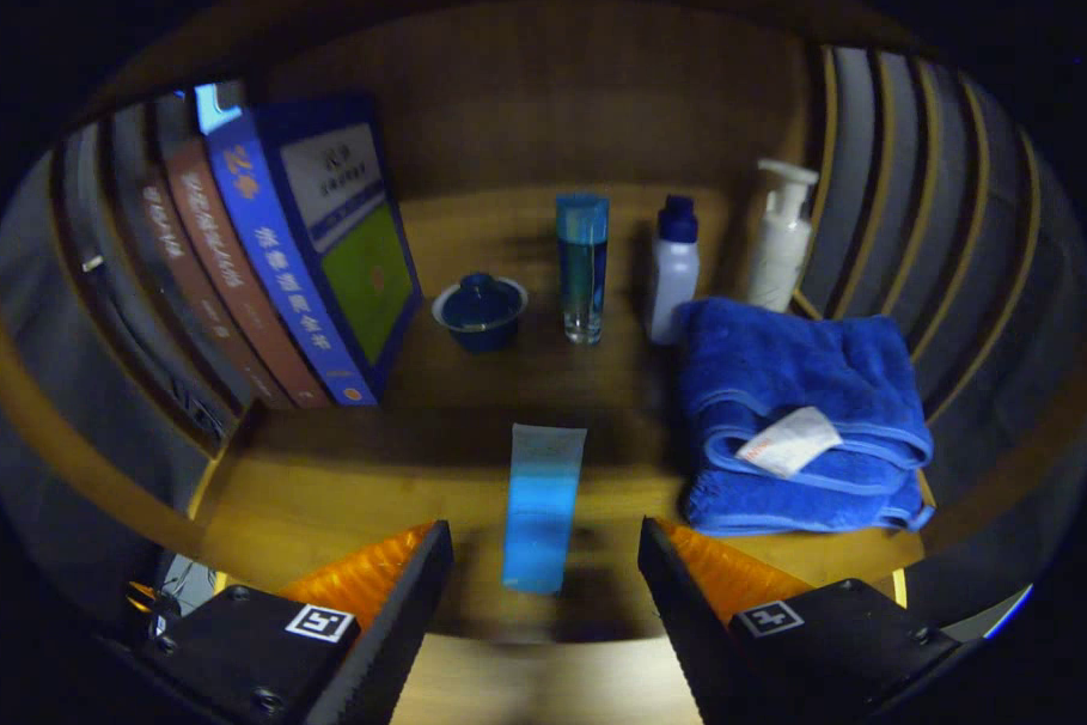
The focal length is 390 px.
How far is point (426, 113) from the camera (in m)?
0.247
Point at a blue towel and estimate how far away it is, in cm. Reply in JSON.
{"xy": [773, 363], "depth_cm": 18.3}
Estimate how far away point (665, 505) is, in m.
0.204
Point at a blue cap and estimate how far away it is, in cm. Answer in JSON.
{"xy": [677, 219], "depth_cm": 22.8}
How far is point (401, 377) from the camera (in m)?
0.302
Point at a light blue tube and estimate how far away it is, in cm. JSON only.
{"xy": [544, 446], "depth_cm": 23.9}
